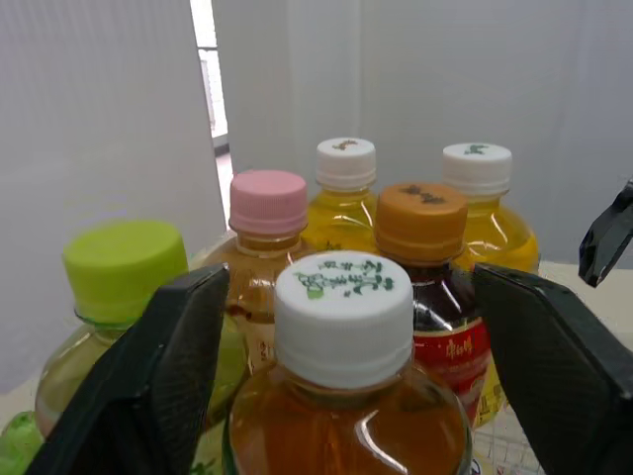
Which one is less deep in the scene, the spot at pixel (330, 172) or the spot at pixel (576, 322)?
Answer:
the spot at pixel (576, 322)
Of the spot at pixel (195, 57) and the spot at pixel (343, 157), which has the smaller depth?
Answer:
the spot at pixel (343, 157)
What's the camera's distance to the spot at pixel (76, 38), in mm? A rough figure will do.
Answer:
564 mm
Tell me the distance between the camera and the spot at pixel (324, 311). (in mm) A rough figure will do.
Answer:
84 mm
camera to the spot at pixel (602, 339) distance pls
(in mm) A rough figure will do.
Answer:
64 mm
